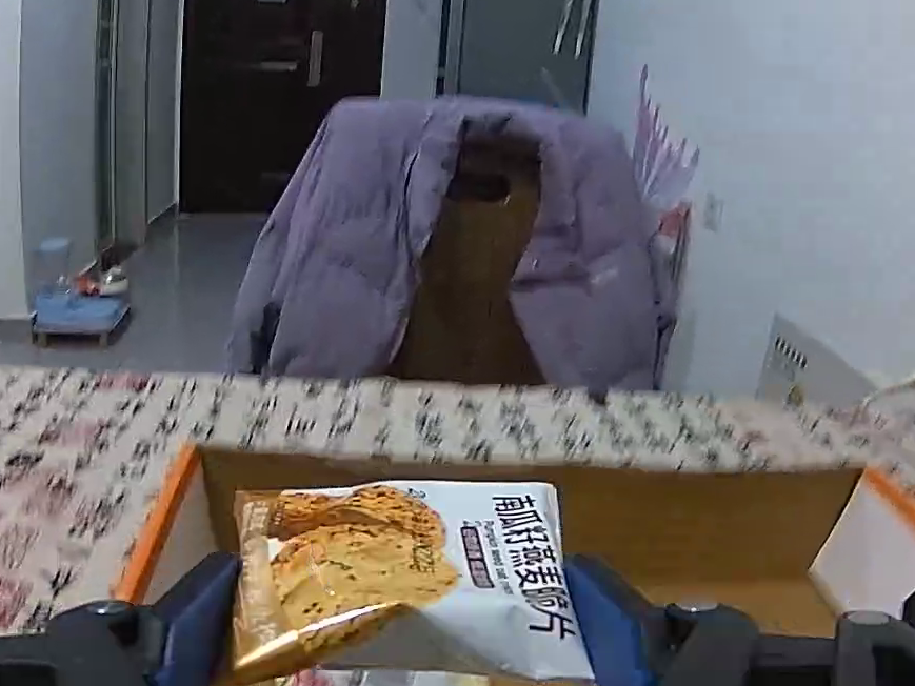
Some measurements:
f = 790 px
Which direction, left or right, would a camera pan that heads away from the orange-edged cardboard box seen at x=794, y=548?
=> left
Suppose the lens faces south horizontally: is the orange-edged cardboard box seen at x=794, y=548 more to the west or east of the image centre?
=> west
